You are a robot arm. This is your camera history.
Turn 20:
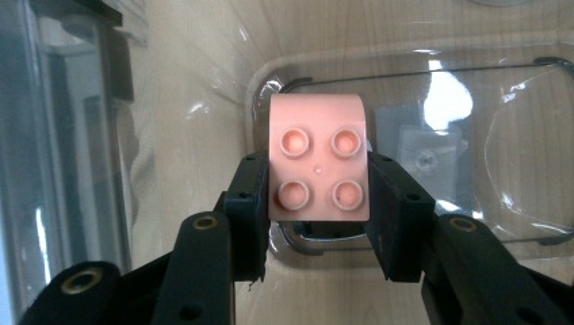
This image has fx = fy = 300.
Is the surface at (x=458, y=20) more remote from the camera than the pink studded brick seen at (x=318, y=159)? Yes.
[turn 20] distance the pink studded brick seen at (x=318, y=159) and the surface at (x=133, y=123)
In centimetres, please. 13.1 cm.
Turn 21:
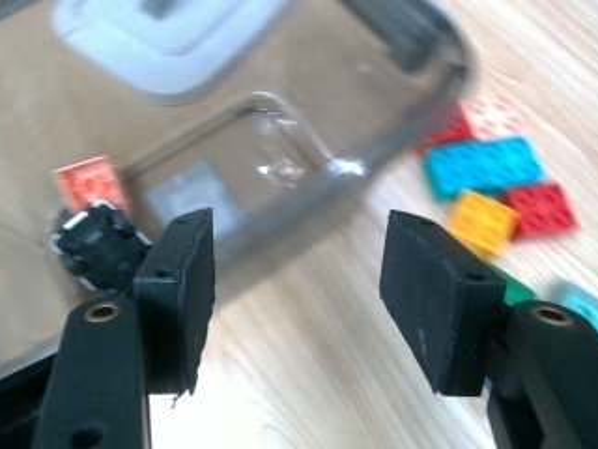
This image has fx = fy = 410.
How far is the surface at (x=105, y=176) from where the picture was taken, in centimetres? 24.8 cm.
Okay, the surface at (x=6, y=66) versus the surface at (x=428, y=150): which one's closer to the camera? The surface at (x=428, y=150).
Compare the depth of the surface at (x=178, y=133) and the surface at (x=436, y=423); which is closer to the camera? The surface at (x=436, y=423).
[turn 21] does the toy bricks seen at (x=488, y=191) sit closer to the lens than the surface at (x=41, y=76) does Yes.
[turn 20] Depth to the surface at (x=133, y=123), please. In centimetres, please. 18.0 cm.
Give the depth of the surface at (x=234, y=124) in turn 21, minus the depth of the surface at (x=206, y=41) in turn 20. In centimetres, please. 12.5 cm.
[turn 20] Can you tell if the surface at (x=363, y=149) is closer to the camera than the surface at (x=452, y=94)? Yes.
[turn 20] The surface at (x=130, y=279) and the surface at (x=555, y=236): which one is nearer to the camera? The surface at (x=130, y=279).
